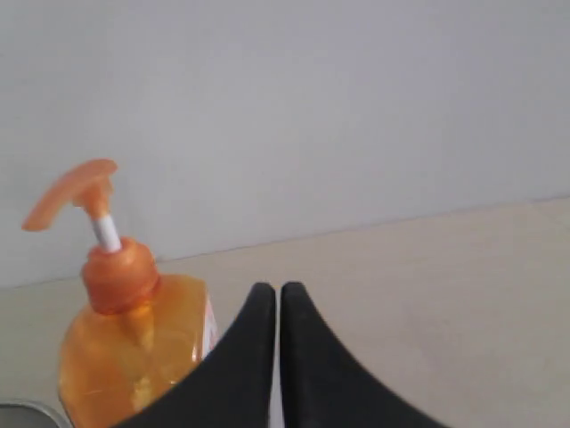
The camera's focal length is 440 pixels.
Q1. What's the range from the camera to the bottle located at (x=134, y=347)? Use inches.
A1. about 9 in

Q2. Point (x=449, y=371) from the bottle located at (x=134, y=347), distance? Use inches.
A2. about 13 in

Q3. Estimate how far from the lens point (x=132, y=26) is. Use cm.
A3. about 57 cm

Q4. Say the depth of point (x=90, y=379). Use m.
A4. about 0.22 m

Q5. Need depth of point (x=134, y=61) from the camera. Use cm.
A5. about 59 cm

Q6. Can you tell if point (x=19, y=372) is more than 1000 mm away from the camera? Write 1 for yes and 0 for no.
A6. 0

